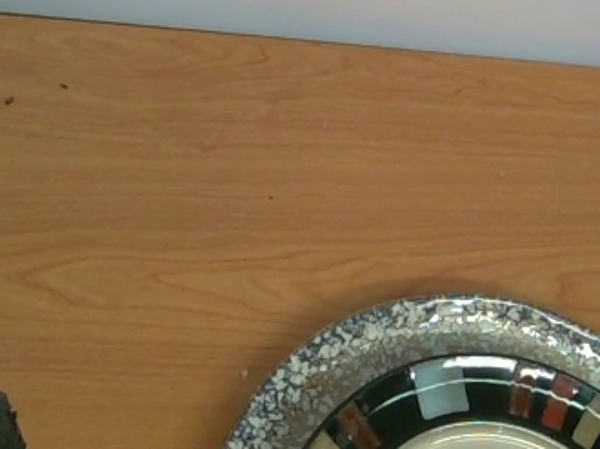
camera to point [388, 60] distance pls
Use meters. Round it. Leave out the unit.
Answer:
0.52
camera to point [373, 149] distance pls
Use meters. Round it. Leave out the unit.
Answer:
0.47
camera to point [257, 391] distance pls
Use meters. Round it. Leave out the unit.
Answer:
0.36
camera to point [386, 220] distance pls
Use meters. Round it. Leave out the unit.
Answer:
0.45
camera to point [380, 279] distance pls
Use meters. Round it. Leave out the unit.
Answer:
0.42
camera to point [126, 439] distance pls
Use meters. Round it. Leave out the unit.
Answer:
0.36
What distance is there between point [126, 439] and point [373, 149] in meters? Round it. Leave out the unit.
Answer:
0.23
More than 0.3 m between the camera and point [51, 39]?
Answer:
yep
